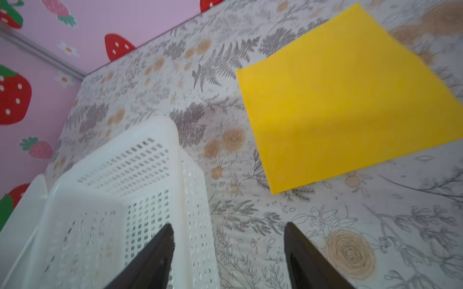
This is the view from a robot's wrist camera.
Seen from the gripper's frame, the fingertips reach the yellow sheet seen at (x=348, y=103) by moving 149 mm right, 36 mm up and 134 mm forward.
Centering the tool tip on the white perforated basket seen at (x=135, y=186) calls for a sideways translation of 162 mm left.
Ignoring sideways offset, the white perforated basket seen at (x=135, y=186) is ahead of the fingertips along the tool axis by 164 mm.
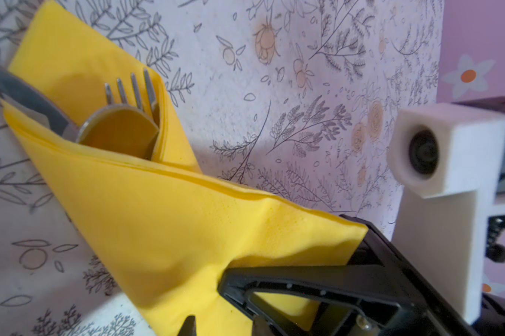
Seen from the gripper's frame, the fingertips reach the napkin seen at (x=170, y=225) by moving 21 mm left, 31 mm up and 20 mm forward.
